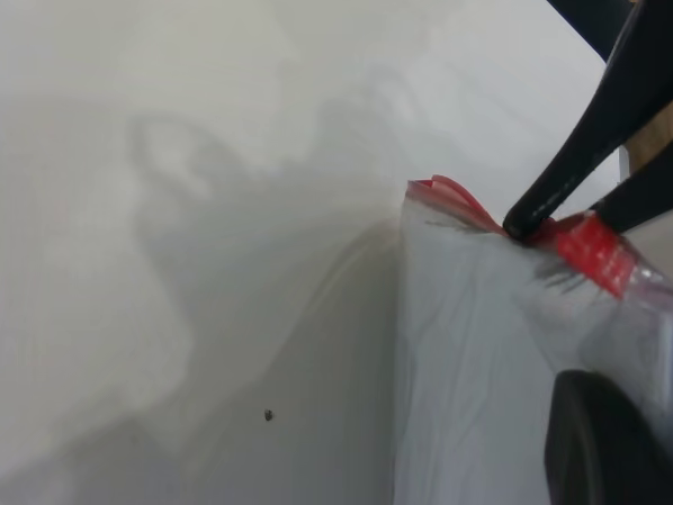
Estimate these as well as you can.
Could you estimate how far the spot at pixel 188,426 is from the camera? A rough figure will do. 0.27 metres
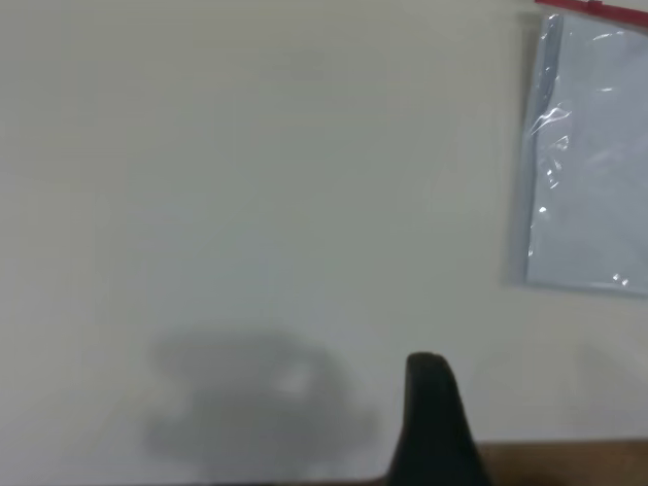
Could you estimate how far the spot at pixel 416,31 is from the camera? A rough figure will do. 0.52 metres
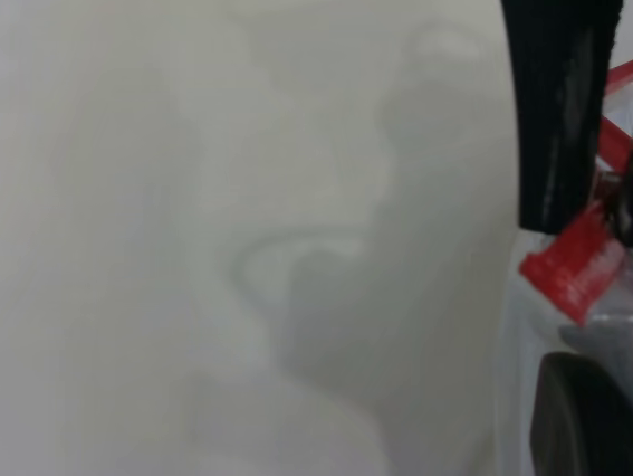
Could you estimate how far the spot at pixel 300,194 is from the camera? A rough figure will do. 0.34 metres
